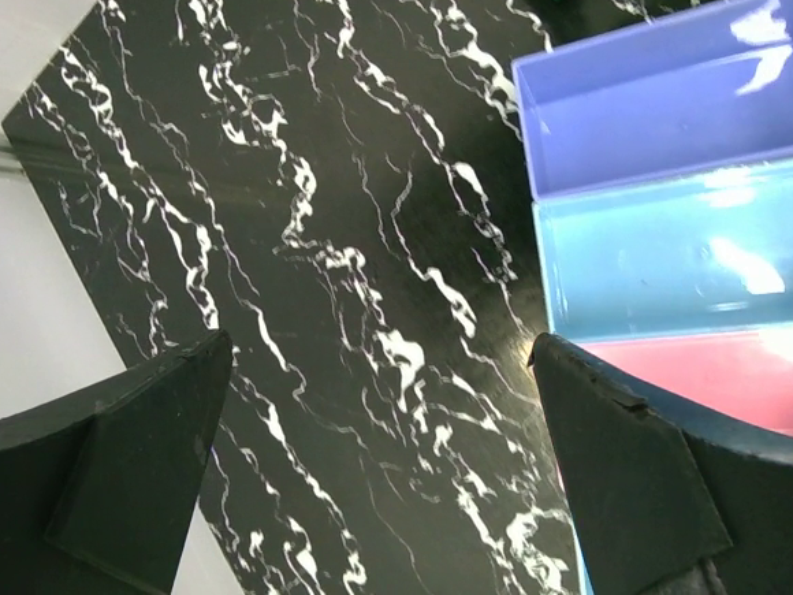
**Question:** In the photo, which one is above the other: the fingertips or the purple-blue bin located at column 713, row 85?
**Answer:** The purple-blue bin located at column 713, row 85.

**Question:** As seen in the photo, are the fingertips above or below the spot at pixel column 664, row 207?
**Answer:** Below.

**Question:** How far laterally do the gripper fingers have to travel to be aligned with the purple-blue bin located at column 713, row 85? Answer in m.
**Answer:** 0.183 m to the right.

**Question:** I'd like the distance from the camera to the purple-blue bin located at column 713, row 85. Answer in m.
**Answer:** 0.298 m.

